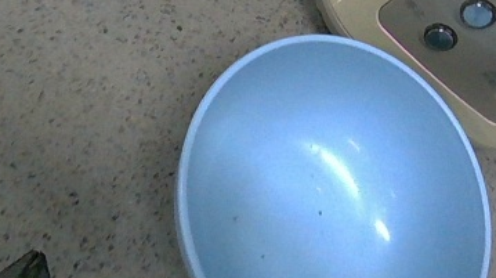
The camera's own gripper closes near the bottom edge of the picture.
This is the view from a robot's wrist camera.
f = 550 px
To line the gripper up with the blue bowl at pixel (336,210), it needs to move 4.5 cm right.
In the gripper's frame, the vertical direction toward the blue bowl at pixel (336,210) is down.
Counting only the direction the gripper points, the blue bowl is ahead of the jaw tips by 14.0 cm.
